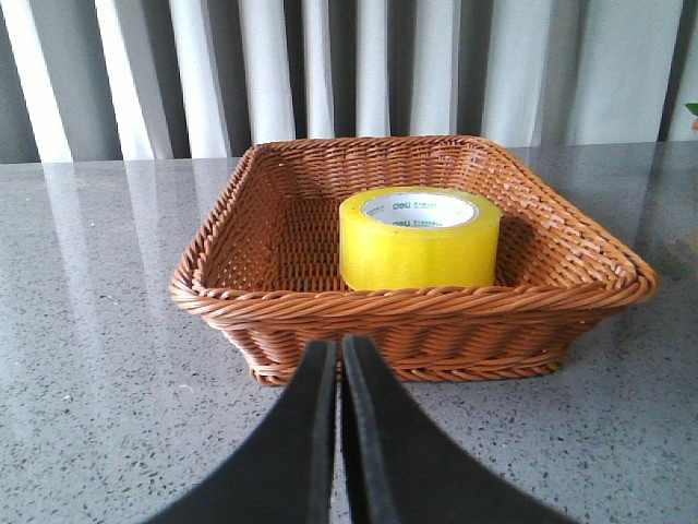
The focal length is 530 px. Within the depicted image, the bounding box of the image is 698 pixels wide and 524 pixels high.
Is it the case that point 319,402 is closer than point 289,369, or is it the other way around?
point 319,402

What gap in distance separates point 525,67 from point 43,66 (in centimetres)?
62.6

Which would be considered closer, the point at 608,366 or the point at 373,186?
the point at 608,366

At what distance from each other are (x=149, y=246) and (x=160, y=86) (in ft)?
1.101

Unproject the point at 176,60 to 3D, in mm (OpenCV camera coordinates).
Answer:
(-236, -241, 732)

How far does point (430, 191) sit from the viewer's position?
40.6cm

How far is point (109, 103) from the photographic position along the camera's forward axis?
29.63 inches

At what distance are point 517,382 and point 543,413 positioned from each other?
24mm

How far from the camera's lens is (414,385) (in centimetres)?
28.8

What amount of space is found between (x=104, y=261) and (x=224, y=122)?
339 mm

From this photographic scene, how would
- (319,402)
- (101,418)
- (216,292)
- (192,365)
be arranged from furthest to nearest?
(192,365), (101,418), (216,292), (319,402)

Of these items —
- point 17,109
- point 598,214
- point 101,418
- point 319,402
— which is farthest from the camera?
point 17,109

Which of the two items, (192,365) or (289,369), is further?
(192,365)

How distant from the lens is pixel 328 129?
0.744 m

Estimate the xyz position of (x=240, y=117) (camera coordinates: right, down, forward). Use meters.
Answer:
(-0.156, -0.171, 0.764)

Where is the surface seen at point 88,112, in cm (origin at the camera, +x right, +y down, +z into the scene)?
(-35.7, -17.0, 73.7)

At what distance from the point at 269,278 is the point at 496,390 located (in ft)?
0.571

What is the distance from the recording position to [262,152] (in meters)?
0.523

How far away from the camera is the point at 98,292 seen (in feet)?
1.320

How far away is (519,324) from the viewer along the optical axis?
0.255 meters

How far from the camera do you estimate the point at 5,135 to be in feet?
2.476

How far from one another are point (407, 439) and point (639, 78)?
0.801m

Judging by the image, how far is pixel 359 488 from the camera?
0.079 metres
